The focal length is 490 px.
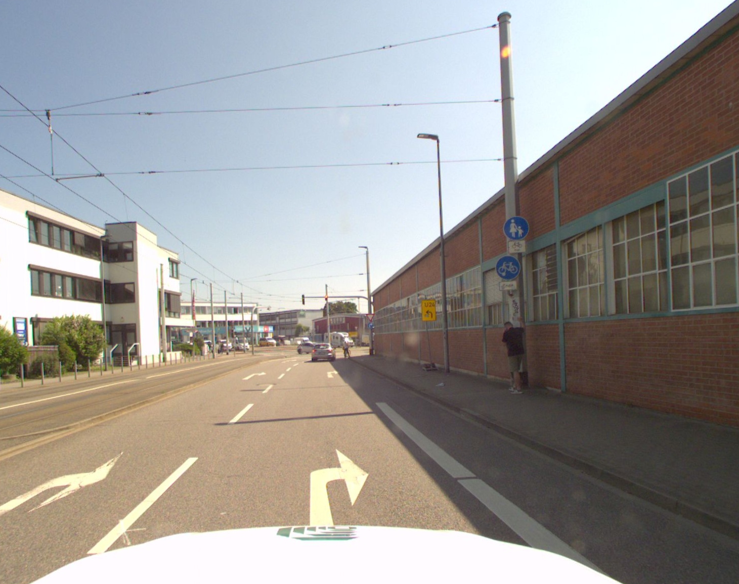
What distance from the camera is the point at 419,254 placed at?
82.2ft

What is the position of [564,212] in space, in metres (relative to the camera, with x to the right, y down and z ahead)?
(4.09, -1.62, 11.35)

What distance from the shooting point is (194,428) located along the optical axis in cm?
855

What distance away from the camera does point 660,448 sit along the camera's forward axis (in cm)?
604

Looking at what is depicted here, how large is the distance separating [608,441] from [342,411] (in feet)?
18.3

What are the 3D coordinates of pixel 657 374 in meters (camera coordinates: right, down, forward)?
(4.51, 1.35, 8.35)

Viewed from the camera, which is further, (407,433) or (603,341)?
(603,341)

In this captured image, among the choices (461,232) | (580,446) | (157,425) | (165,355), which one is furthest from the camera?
(165,355)

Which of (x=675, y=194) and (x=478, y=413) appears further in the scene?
(x=478, y=413)

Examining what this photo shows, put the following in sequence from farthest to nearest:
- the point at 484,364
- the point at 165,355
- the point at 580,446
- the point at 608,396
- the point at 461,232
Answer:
the point at 165,355, the point at 461,232, the point at 484,364, the point at 608,396, the point at 580,446

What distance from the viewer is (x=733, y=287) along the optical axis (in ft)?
26.2

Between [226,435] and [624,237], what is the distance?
7.76m

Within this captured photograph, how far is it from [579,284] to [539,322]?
1.70 meters

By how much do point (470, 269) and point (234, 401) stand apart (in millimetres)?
9256

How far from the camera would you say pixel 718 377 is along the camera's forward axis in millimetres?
7209

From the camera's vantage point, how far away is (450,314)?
69.0ft

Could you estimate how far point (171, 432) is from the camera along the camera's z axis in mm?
8160

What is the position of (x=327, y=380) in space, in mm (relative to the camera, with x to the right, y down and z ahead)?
(-1762, 3557, 19425)

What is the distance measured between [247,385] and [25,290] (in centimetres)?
2106

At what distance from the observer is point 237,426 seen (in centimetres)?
881

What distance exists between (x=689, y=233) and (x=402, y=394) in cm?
811

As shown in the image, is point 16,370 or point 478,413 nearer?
point 478,413

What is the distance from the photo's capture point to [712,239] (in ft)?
27.6
